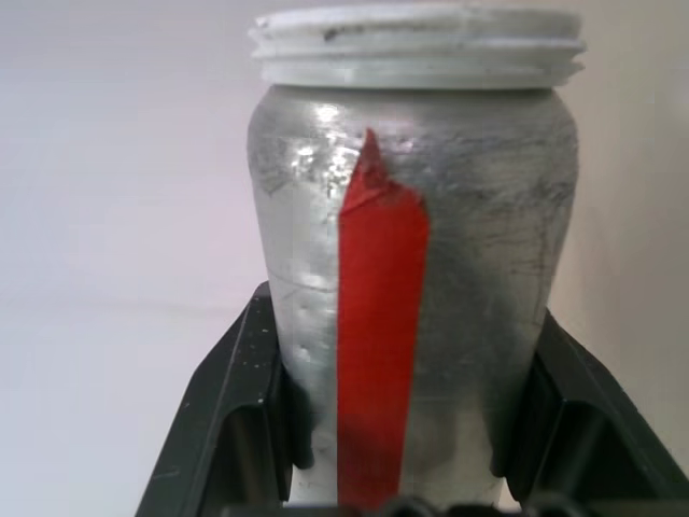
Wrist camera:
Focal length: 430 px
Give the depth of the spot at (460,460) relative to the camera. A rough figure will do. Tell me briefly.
67 millimetres.
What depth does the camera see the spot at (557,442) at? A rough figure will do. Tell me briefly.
62 millimetres or so.
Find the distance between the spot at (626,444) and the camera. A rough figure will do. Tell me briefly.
Close to 56 millimetres.
